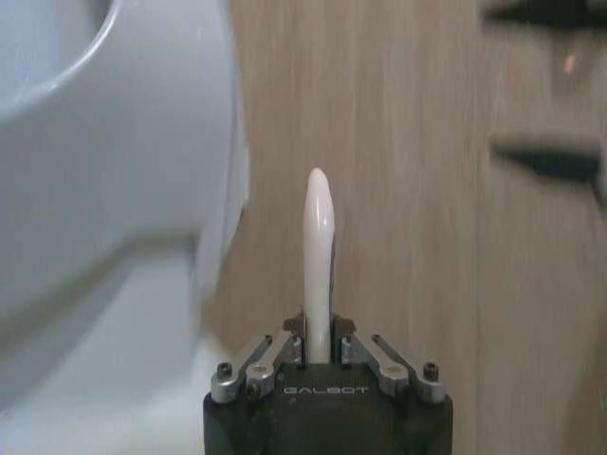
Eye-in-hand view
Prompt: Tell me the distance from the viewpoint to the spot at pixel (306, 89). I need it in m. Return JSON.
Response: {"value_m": 0.56}

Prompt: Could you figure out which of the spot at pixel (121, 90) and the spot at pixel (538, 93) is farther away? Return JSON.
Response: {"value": "spot at pixel (538, 93)"}

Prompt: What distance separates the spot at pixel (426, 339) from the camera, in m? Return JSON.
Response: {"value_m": 0.45}

